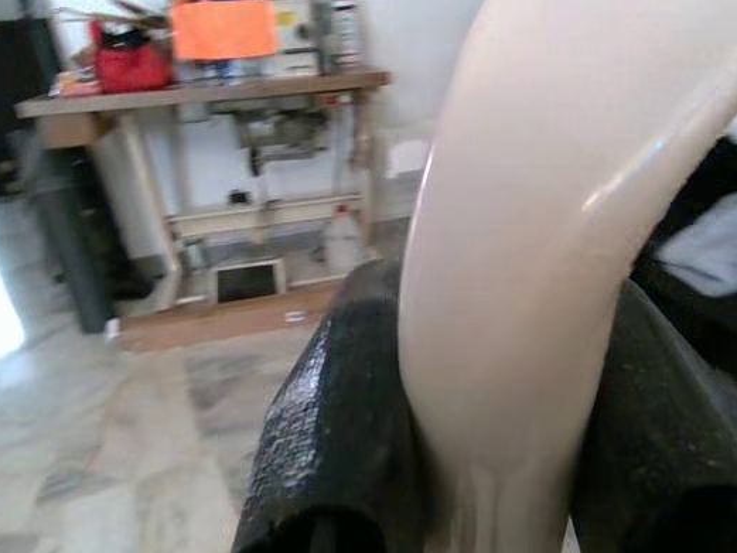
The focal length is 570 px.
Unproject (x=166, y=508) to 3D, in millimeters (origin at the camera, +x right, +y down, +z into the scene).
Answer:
(-392, 452, 1130)

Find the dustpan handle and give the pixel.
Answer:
[569,210]

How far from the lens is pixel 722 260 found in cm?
82.5

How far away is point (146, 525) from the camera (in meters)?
1.09

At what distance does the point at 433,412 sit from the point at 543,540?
2.5 centimetres

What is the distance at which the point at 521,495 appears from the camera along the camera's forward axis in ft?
0.21

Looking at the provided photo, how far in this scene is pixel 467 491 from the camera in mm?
66

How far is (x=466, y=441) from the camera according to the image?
63 mm

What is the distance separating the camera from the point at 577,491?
6.8 centimetres

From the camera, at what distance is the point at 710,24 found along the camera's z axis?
0.08m

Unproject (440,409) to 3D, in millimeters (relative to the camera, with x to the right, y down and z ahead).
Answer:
(8, 15, 63)

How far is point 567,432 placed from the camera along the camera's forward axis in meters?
0.06
